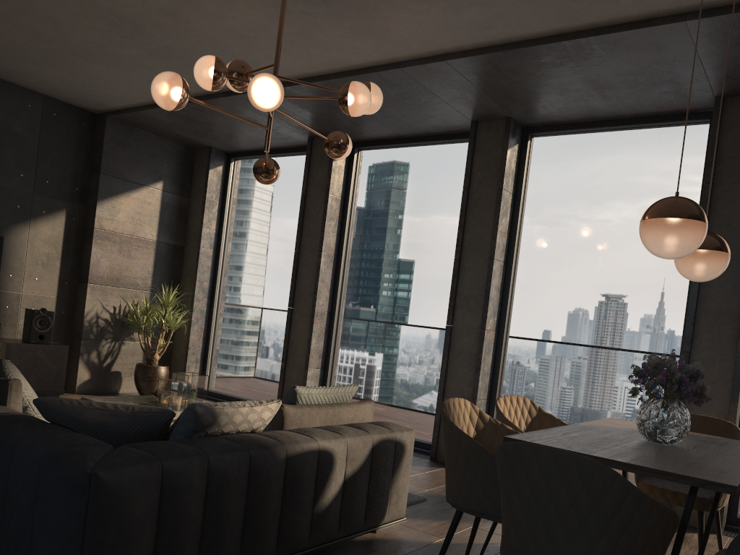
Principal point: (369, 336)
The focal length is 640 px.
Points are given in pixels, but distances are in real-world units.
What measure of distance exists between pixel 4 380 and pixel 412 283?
13.1 ft

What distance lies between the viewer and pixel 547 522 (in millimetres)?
1873

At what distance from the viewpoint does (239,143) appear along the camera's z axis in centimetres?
730

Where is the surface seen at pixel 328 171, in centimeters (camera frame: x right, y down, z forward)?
(-42, -168, 652)

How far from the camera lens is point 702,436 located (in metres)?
3.21

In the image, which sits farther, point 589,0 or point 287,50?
point 287,50

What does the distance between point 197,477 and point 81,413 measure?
0.56 meters

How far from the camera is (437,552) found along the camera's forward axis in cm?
329

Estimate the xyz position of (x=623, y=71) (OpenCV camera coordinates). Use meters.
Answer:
(1.69, -1.77, 4.27)

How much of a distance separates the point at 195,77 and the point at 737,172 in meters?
3.62

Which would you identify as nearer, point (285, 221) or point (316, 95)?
point (316, 95)

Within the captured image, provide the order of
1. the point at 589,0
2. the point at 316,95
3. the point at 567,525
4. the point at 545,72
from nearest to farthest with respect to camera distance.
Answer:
the point at 567,525, the point at 589,0, the point at 545,72, the point at 316,95

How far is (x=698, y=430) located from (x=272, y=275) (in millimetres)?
4875

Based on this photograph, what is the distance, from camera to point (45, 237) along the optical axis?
262 inches

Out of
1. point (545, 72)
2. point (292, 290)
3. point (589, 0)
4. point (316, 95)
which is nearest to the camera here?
point (589, 0)

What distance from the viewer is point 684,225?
2335 mm

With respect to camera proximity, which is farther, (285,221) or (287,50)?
(285,221)

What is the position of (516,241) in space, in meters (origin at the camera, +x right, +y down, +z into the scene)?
(1.28, -0.83, 5.58)

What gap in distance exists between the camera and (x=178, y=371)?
779 centimetres

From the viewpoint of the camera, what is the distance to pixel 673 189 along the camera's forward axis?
4.89m

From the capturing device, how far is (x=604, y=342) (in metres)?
5.12

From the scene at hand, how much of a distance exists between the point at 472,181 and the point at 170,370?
175 inches

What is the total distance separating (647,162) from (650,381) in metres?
2.99
